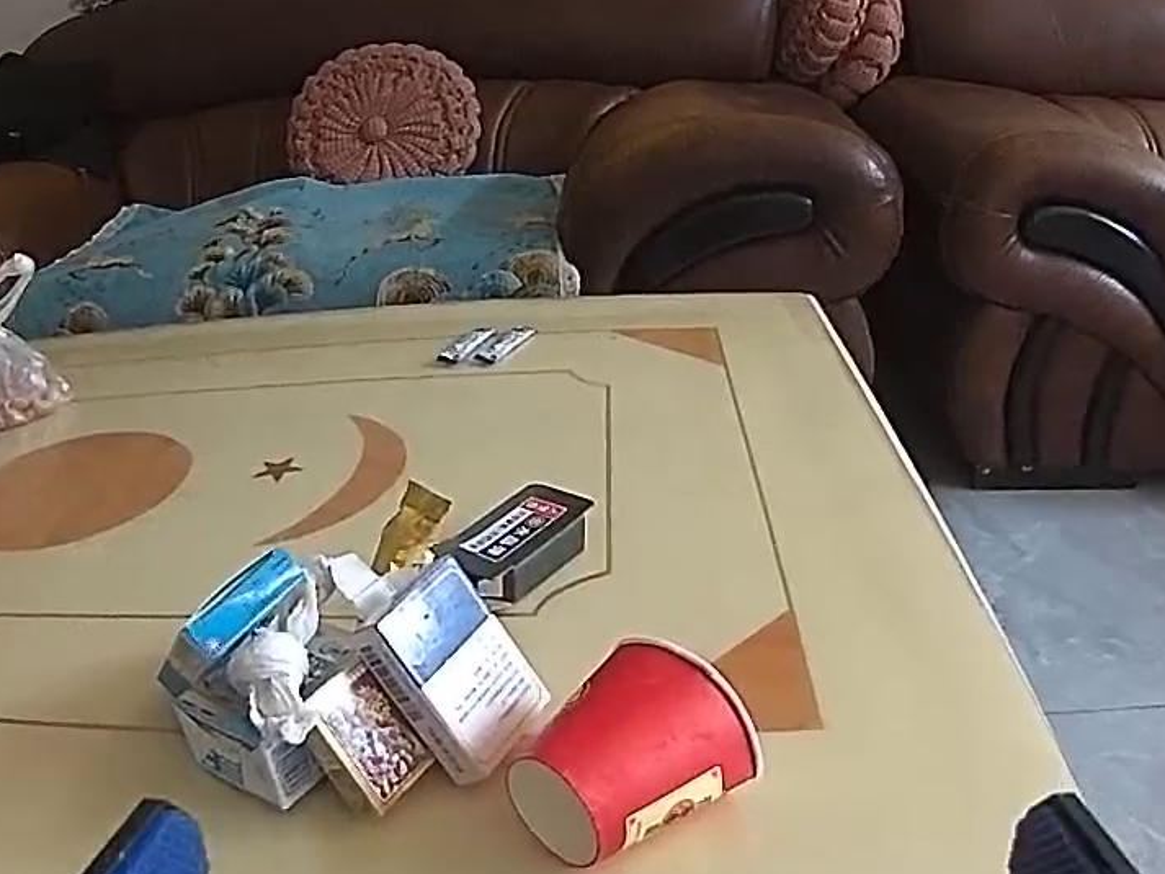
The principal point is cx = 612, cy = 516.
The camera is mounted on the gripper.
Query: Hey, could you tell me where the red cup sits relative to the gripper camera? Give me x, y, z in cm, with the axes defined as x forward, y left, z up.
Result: (39.5, -2.2, -8.5)
